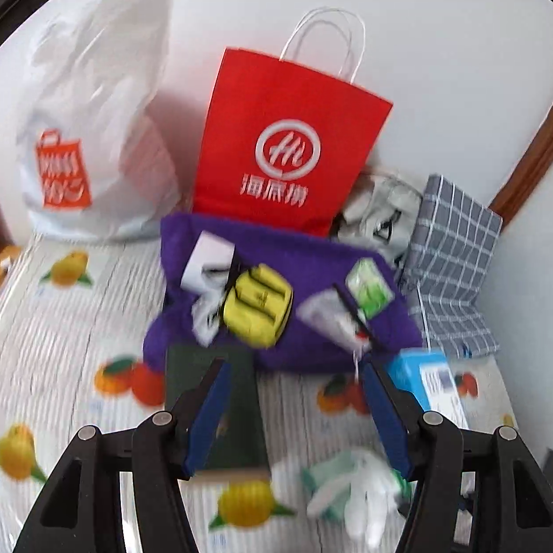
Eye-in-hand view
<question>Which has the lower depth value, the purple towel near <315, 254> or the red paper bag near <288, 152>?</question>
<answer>The red paper bag sits closer.</answer>
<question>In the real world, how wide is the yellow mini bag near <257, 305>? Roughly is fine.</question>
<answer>It measures about 3 in.</answer>
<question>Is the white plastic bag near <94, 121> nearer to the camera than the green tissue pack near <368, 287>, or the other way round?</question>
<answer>It's the white plastic bag.</answer>
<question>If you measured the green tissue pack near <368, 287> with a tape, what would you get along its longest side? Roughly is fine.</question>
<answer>Roughly 3 in at its longest.</answer>
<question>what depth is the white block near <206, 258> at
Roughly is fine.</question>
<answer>Somewhere near 12 in.</answer>
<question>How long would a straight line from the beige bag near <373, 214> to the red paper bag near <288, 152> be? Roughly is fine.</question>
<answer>Roughly 8 in in a straight line.</answer>
